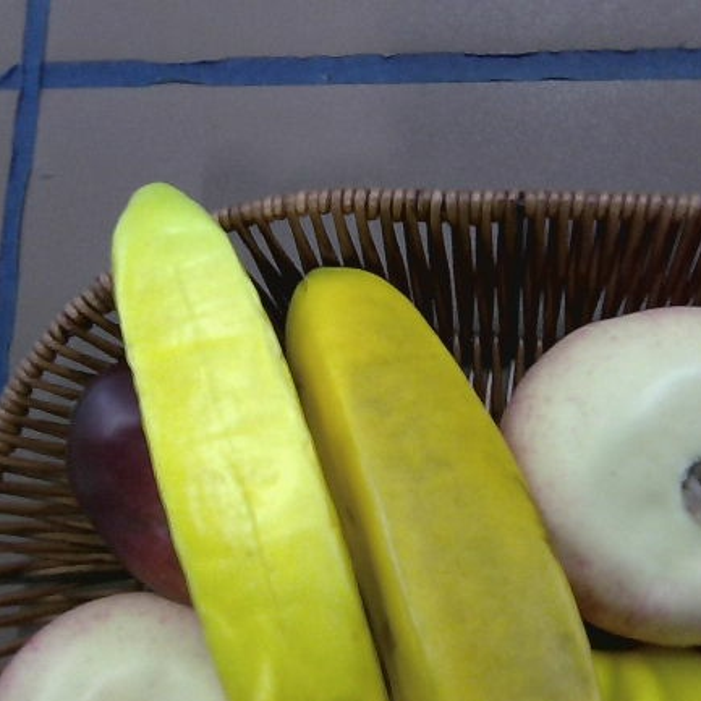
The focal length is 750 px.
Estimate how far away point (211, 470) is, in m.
0.16
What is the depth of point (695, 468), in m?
0.15
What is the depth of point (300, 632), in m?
0.15
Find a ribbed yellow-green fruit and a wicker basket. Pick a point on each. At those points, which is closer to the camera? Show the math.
Ribbed yellow-green fruit: at (478, 632), depth ≈ 14.4 cm
Wicker basket: at (507, 271), depth ≈ 21.0 cm
Compare the depths: 14.4 < 21.0
Closer: ribbed yellow-green fruit
